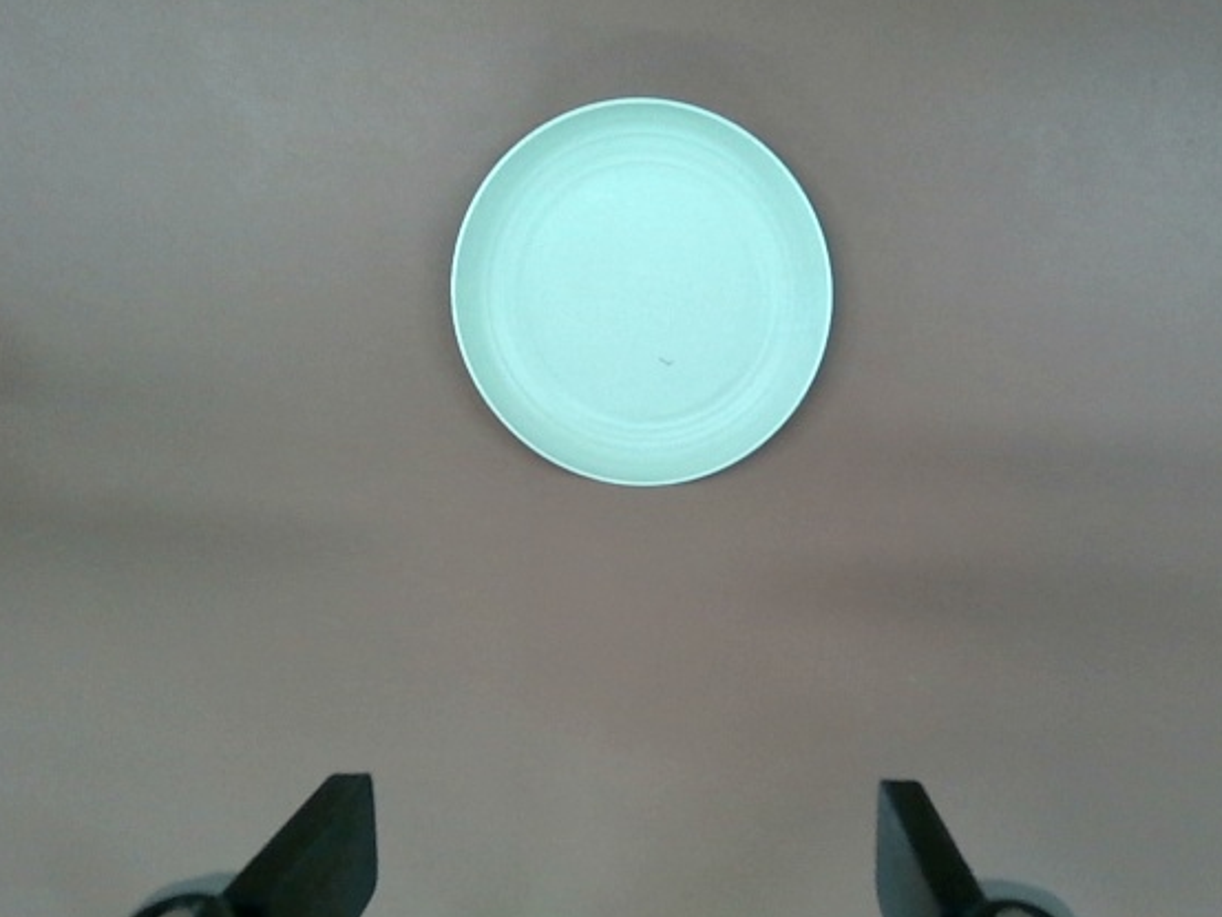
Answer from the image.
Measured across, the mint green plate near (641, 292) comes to 8.9 in.
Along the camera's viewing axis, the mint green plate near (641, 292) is 20.5 in out.
